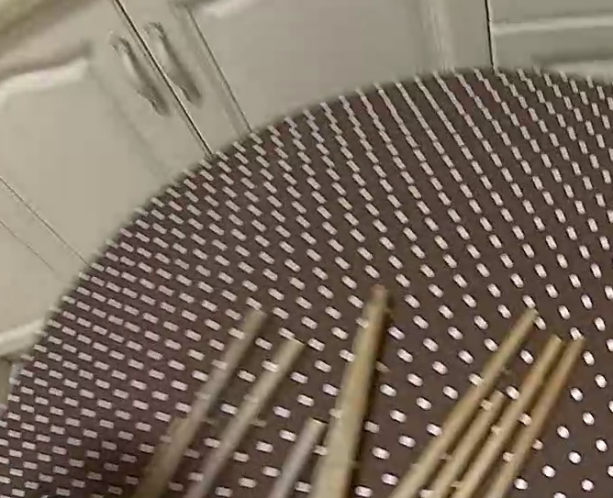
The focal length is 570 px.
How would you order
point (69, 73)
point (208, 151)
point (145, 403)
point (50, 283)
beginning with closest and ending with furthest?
point (145, 403)
point (69, 73)
point (208, 151)
point (50, 283)

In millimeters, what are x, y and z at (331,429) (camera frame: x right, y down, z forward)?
(10, 79, 241)

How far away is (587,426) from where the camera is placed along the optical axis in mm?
206

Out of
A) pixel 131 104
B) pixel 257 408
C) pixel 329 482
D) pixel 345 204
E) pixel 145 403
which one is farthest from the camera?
pixel 131 104

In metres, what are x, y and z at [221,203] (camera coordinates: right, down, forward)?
(-0.053, -0.029, 0.350)

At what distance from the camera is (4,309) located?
1.178m

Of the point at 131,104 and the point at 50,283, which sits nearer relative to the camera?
the point at 131,104

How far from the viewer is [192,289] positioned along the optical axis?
318 mm

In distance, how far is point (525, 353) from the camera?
23.4cm

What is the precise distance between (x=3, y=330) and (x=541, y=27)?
1.286 metres

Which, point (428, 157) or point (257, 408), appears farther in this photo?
point (428, 157)

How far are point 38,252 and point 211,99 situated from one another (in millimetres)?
501

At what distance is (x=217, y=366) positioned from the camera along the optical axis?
283mm

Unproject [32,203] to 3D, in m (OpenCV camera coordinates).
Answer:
(-0.479, -0.103, 0.914)

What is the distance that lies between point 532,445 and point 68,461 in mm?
243

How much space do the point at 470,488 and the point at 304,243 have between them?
0.518 feet

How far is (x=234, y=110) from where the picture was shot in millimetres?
798

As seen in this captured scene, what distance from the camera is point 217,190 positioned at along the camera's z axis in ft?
1.178

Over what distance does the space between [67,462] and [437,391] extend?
8.11 inches

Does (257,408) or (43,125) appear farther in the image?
(43,125)

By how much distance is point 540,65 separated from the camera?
72.1cm

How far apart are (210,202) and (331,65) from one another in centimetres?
45.2

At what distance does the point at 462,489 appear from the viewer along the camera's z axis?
0.207 m
